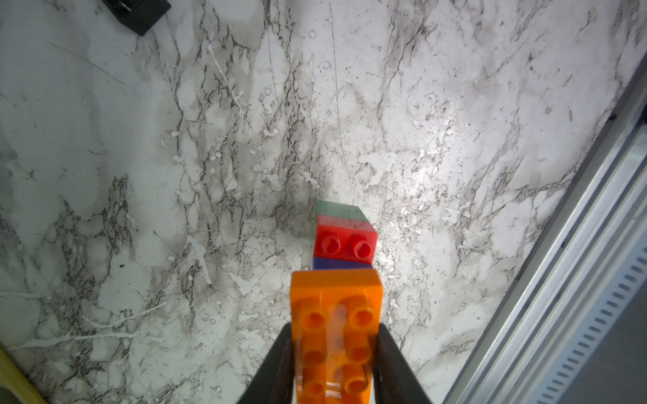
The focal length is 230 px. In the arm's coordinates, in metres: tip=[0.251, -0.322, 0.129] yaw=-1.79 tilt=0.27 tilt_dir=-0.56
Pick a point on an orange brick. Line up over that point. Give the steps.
Orange brick: pixel (335, 298)
Spot straight below the gripper: (331, 333)
Gap right in the picture ~ 0.000 m
Gap up in the picture ~ 0.023 m
Picture right, in the arm's axes = (cos(yaw), sin(yaw)) = (cos(-1.79), sin(-1.79)) = (-0.217, -0.976)
Picture up, in the arm's axes = (-sin(yaw), cos(yaw)) = (0.976, -0.217)
Move = gap right * picture right + gap up * picture up = 0.000 * (-0.217, -0.976) + 0.023 * (0.976, -0.217) = (0.022, -0.005) m
Target = tip + move = (0.251, -0.322) + (0.022, -0.005) = (0.273, -0.327) m
Length of the move = sqrt(0.022**2 + (-0.005)**2) = 0.023 m
Already lined up (within 0.02 m)? 0.023 >= 0.02, so no
